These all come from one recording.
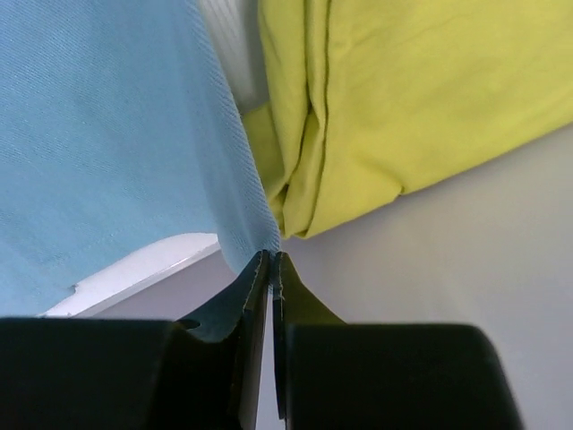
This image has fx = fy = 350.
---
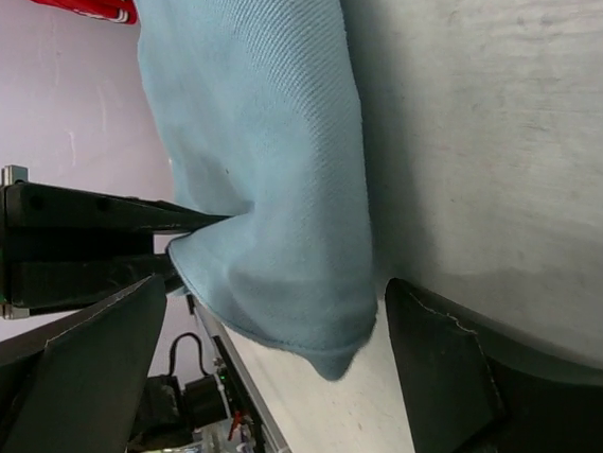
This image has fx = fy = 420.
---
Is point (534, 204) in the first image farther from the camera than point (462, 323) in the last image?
yep
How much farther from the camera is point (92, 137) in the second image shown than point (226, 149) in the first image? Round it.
21 inches
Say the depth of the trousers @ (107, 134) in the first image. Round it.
approximately 8 inches
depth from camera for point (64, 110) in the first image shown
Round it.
approximately 7 inches
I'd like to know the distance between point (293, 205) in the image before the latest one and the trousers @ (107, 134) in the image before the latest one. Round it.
approximately 4 inches
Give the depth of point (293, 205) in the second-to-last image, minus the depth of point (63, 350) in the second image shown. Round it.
5 inches
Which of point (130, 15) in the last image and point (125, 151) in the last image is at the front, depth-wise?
point (130, 15) in the last image
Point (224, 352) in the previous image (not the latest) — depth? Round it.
approximately 2 inches
